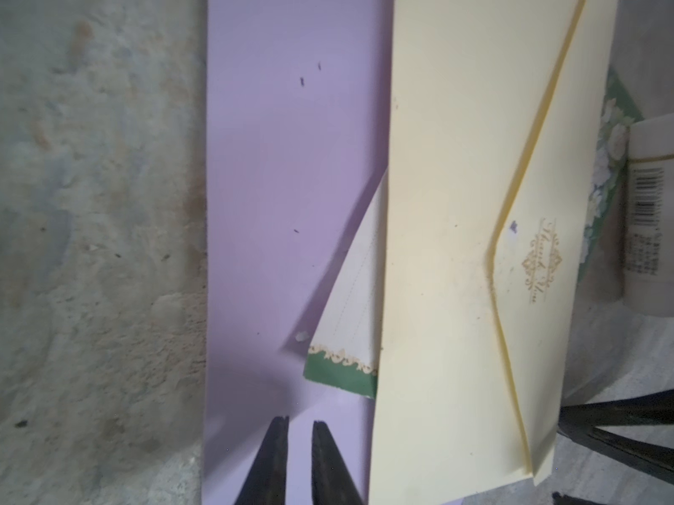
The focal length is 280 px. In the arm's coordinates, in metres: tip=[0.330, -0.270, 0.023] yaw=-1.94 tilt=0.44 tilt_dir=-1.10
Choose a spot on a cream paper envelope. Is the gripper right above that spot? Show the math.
Cream paper envelope: at (500, 67)
Where the gripper would land: (287, 409)
Error right in the image ≈ 0.082 m
Error up in the image ≈ 0.118 m
Image right, in the arm's axes = (cos(yaw), sin(yaw)) = (cos(-1.94), sin(-1.94)) = (-0.361, -0.933)
Image up, in the arm's axes = (-sin(yaw), cos(yaw)) = (0.933, -0.361)
Move = error right * image right + error up * image up = 0.082 * (-0.361, -0.933) + 0.118 * (0.933, -0.361) = (0.080, -0.119) m
Target = tip + move = (0.330, -0.270) + (0.080, -0.119) = (0.410, -0.389) m
Length of the move = sqrt(0.080^2 + (-0.119)^2) = 0.143 m
Lined up (within 0.02 m)? 0.143 >= 0.02, so no
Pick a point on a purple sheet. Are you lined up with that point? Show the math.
Purple sheet: at (298, 58)
Where the gripper would land: (287, 409)
Error right in the image ≈ 0.002 m
Error up in the image ≈ 0.110 m
Image right, in the arm's axes = (cos(yaw), sin(yaw)) = (cos(-1.94), sin(-1.94)) = (-0.361, -0.933)
Image up, in the arm's axes = (-sin(yaw), cos(yaw)) = (0.933, -0.361)
Move = error right * image right + error up * image up = 0.002 * (-0.361, -0.933) + 0.110 * (0.933, -0.361) = (0.102, -0.042) m
Target = tip + move = (0.330, -0.270) + (0.102, -0.042) = (0.432, -0.312) m
Length of the move = sqrt(0.102^2 + (-0.042)^2) = 0.110 m
Lined up (within 0.02 m)? 0.110 >= 0.02, so no
